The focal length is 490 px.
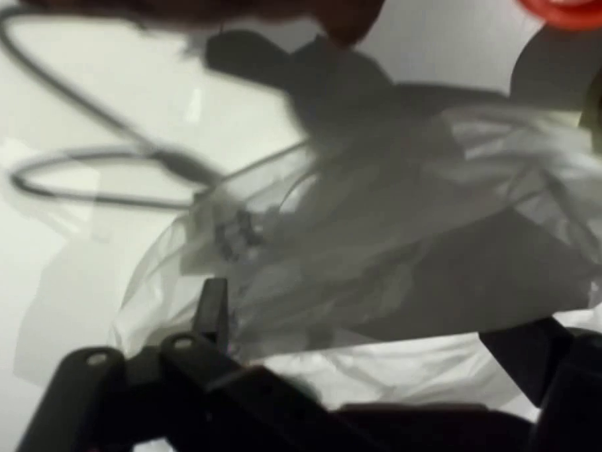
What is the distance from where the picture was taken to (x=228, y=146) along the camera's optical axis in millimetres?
225

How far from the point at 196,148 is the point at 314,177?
2.23 inches

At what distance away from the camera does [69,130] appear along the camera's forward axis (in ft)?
0.708

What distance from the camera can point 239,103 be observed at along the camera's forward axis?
0.213m

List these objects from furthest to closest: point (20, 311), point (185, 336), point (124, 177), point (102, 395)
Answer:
1. point (20, 311)
2. point (124, 177)
3. point (185, 336)
4. point (102, 395)

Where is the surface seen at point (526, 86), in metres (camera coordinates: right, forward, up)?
(0.096, 0.216, 0.060)

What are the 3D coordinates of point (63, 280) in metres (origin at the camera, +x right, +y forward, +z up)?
(-0.134, 0.265, -0.030)

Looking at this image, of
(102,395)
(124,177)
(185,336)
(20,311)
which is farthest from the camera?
(20,311)

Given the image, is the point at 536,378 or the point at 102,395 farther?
the point at 536,378

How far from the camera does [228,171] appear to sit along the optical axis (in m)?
0.232

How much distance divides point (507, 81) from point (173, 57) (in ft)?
0.465

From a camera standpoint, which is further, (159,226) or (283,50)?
(159,226)

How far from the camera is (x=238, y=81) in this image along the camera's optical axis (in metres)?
0.208

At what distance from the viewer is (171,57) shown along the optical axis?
20.0 cm

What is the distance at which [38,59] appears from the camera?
0.197m

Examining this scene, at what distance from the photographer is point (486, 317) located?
0.157 m

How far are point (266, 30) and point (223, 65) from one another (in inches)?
0.90

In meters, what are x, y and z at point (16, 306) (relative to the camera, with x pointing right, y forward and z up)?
(-0.167, 0.275, -0.047)

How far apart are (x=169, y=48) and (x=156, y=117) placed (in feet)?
0.104

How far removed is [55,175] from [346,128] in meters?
0.140

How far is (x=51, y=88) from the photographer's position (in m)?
0.204

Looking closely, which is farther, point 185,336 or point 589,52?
point 589,52

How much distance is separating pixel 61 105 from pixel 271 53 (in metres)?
0.095
